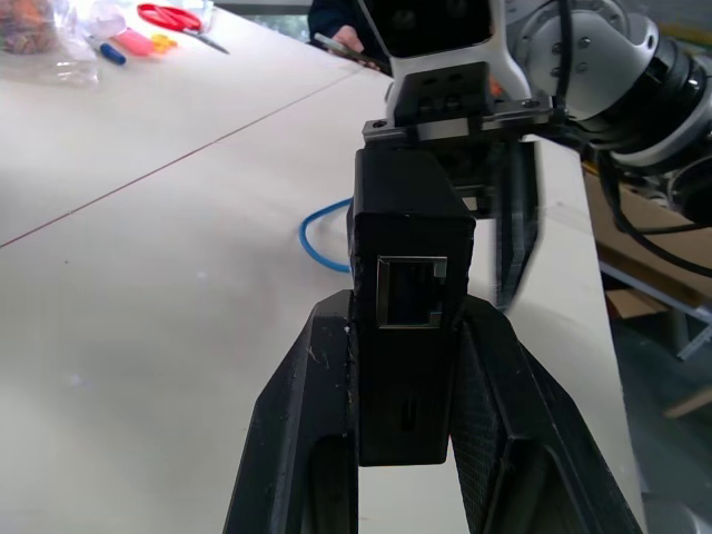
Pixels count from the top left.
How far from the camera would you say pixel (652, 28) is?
8.2 in
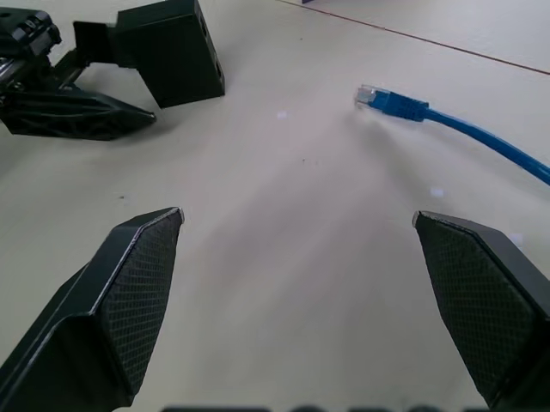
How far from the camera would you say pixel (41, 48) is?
8.0 in
